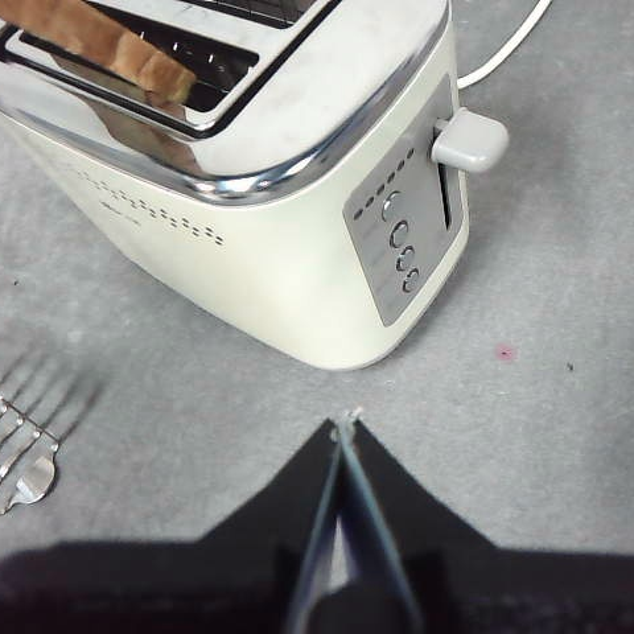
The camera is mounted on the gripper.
Prompt: How far left or right should I steer the arm to line up with the button at (402, 230)?
Response: 2.5 cm right

Prompt: Estimate the distance between the fingertips and the toaster.
Response: 11.7 cm

Prompt: I'd like to know the vertical offset, gripper frame, from my fingers' line to the button at (402, 230).
Response: 0.7 cm up

Prompt: Estimate how much forward motion is left before the fingertips draw level with the button at (402, 230).
Response: 16.8 cm

